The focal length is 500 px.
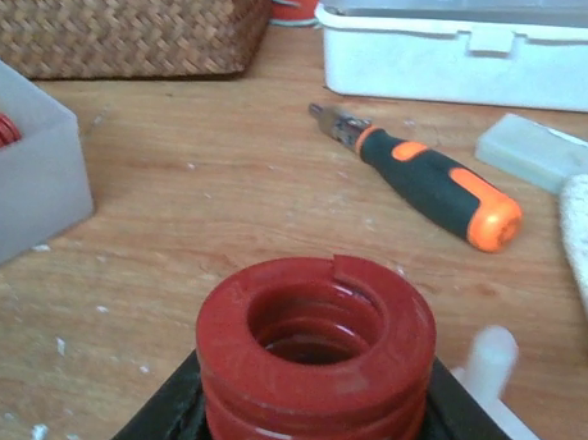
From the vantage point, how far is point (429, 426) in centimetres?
6.6

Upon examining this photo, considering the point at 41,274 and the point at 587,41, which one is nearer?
the point at 41,274

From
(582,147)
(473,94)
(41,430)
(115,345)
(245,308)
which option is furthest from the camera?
(473,94)

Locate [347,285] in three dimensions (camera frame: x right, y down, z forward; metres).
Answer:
(0.007, 0.009, 0.069)

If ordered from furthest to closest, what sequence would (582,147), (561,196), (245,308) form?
(582,147)
(561,196)
(245,308)

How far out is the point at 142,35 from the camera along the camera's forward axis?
0.41 metres

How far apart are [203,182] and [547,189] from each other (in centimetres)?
23.2

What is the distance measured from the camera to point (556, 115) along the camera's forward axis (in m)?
0.39

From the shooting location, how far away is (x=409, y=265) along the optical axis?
0.28 m

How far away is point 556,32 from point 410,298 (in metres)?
0.36

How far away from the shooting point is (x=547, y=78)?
14.68 inches

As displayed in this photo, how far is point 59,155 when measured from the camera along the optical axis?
0.918 ft

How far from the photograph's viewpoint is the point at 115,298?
274 mm

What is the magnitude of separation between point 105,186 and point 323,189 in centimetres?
15.0

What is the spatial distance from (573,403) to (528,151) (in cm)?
17.0

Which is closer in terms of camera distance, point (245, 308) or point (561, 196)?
point (245, 308)

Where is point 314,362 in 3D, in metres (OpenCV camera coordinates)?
(0.003, 0.021, 0.074)

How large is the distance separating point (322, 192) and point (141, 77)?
234mm

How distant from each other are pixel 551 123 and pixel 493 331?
0.28 m

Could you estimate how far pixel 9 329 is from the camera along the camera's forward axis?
0.860 feet

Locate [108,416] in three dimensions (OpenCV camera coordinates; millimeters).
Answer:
(-82, 86, 227)

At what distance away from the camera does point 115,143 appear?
381 millimetres

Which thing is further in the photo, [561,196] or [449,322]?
[561,196]
